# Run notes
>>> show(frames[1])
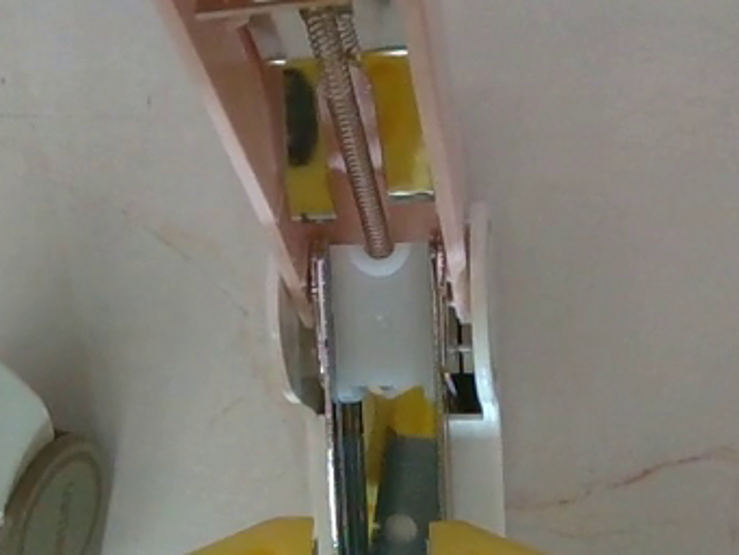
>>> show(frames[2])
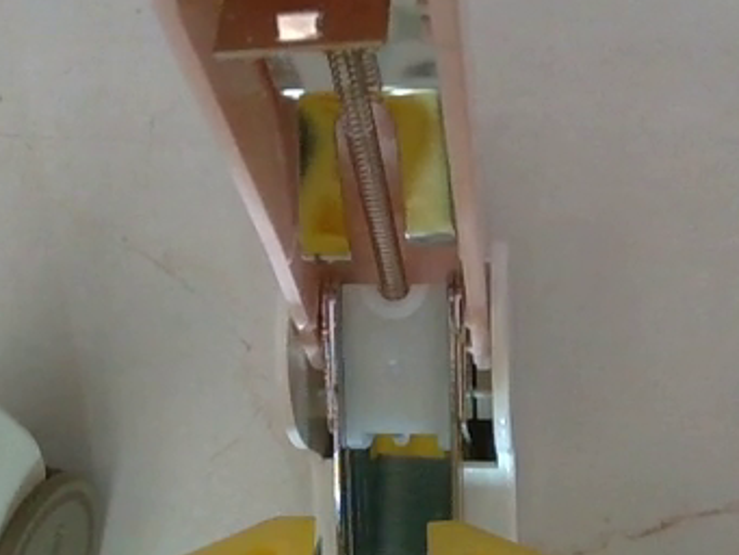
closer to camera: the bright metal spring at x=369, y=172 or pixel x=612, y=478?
bright metal spring at x=369, y=172

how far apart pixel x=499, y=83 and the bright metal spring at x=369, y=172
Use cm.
4.5

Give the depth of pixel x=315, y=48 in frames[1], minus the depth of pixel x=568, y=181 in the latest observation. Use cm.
-4.8

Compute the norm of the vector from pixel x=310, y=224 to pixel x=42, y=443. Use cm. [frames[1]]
5.6

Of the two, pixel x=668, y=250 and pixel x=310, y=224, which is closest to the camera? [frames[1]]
pixel x=310, y=224

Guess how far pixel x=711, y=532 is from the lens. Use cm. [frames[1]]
11.8

